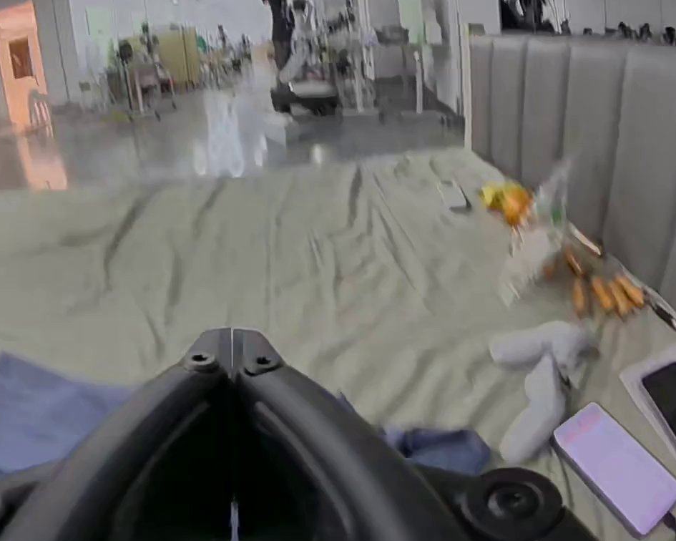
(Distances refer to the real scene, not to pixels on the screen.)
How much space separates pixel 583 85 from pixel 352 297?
57.2 centimetres

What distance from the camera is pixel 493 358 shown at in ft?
1.674

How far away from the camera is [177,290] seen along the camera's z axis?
64.8 cm

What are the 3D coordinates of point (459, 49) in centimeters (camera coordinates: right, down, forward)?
(118.7, -185.9, 320.7)

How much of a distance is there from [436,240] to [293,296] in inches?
11.83

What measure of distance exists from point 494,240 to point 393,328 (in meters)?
0.311

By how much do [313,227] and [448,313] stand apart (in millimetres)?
358

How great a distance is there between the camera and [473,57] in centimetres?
103.7

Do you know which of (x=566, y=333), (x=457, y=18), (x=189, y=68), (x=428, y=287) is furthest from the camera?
(x=189, y=68)

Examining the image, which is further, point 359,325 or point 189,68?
point 189,68

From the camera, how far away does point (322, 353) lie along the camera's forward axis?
0.541m

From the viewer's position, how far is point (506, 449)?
1.291 feet

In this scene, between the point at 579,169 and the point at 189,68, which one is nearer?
the point at 579,169

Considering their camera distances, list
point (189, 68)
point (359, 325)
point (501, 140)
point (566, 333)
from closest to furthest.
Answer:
point (566, 333) < point (359, 325) < point (501, 140) < point (189, 68)

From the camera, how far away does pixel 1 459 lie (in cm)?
33.0

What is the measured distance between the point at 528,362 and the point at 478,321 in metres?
0.103

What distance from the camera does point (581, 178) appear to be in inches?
27.77

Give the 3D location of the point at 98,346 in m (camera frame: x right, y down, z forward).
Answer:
(-0.334, 0.129, 0.519)

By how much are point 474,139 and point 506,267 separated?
0.666 meters

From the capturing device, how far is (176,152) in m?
3.337

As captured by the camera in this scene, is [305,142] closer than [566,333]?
No

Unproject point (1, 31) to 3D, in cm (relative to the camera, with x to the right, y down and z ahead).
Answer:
(-608.4, -412.3, 463.1)

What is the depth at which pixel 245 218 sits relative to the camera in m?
0.887
